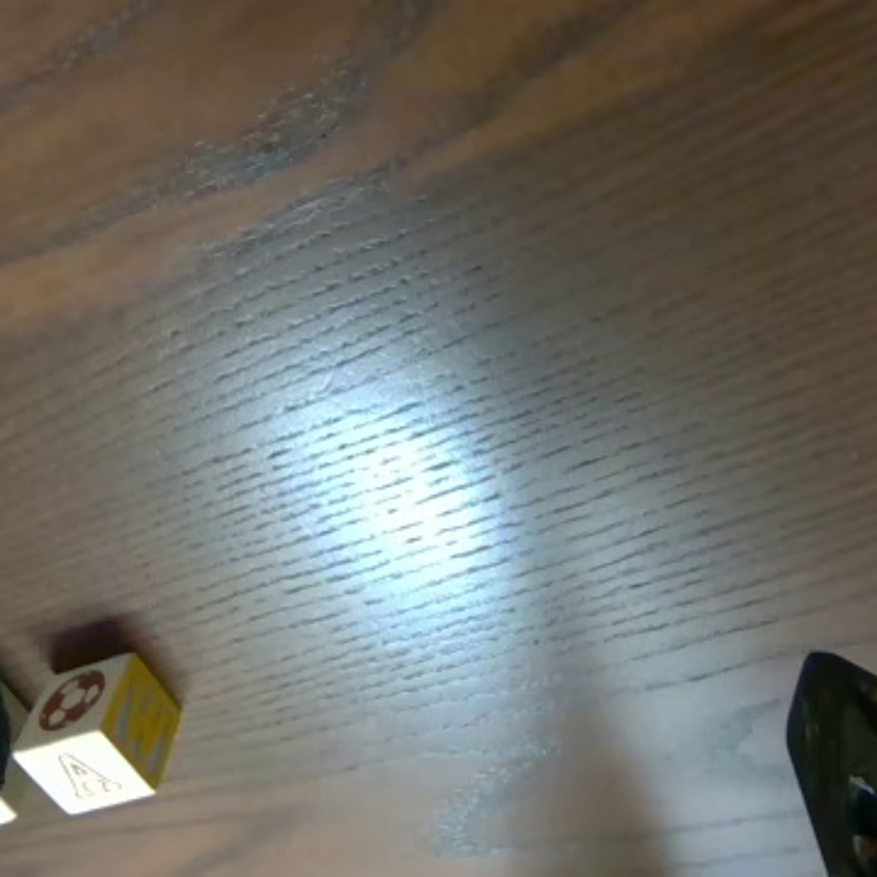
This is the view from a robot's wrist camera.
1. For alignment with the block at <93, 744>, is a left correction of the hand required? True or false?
true
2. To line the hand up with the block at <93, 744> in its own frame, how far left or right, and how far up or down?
Move the gripper 0.079 m to the left and 0.094 m down.
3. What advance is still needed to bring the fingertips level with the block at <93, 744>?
Estimated 0.088 m.
